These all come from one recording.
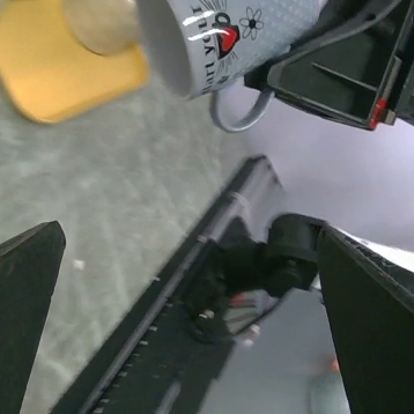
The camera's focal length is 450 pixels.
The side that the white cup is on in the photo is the left.
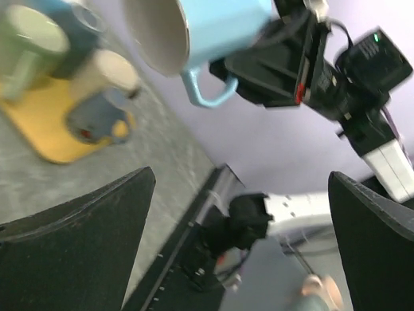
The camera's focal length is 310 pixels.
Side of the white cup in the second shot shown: left.
